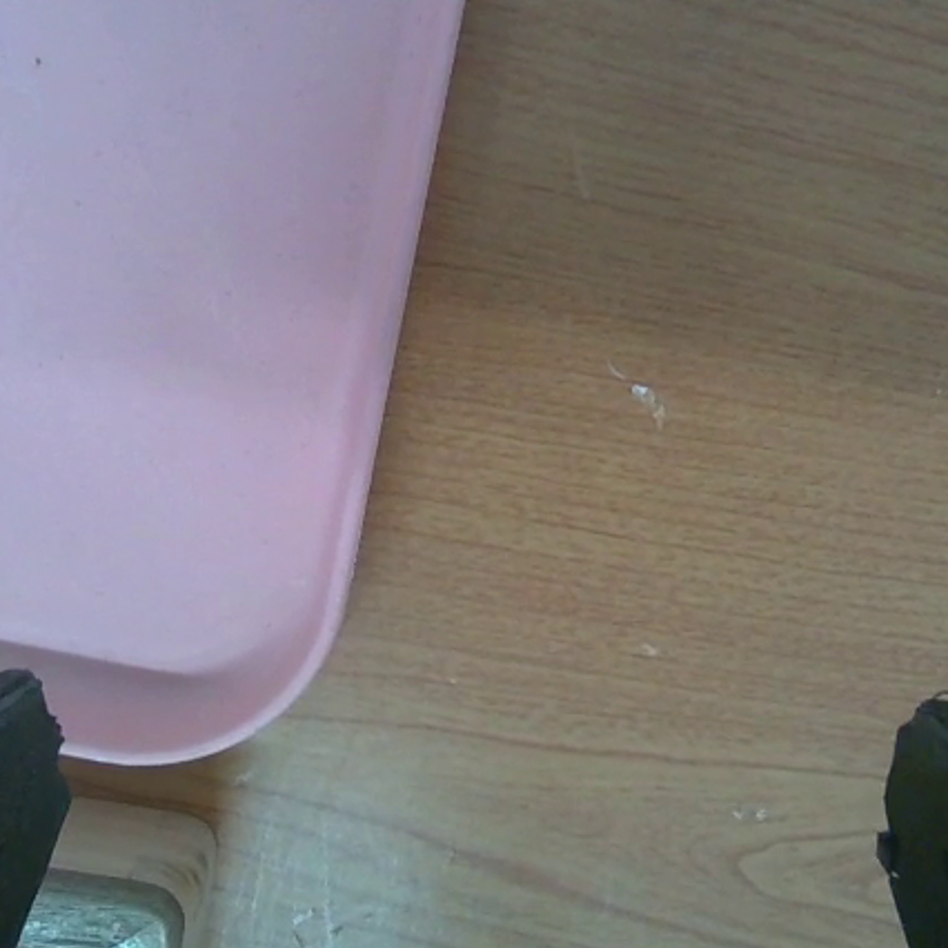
Estimate the left/right move needed to align the gripper with the pink tray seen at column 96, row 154. -> left by 6.6 cm
Quick check: fingertips to the pink tray, along the approach axis, how far? -> ~8.1 cm
